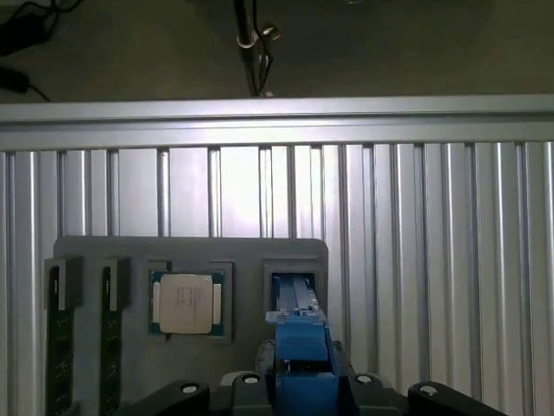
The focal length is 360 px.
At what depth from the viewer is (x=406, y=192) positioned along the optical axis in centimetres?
27.6

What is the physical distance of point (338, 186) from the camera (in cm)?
27.4

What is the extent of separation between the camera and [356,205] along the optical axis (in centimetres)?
27.4

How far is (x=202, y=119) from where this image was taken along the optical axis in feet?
0.902

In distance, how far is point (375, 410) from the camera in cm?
8.3

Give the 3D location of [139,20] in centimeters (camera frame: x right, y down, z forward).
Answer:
(-43.0, -58.7, 111.2)

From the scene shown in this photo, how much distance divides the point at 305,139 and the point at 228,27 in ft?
3.273

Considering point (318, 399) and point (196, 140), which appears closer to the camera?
point (318, 399)

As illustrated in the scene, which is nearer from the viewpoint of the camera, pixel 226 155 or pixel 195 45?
pixel 226 155

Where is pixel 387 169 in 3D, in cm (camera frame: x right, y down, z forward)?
(8.4, -2.9, 27.6)

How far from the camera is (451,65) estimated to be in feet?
3.647

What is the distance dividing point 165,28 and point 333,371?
123.3 centimetres

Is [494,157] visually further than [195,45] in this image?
No

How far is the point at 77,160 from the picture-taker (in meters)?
0.270

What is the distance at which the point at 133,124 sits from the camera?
0.899 ft

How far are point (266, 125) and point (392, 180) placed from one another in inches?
4.17

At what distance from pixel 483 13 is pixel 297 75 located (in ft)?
2.051
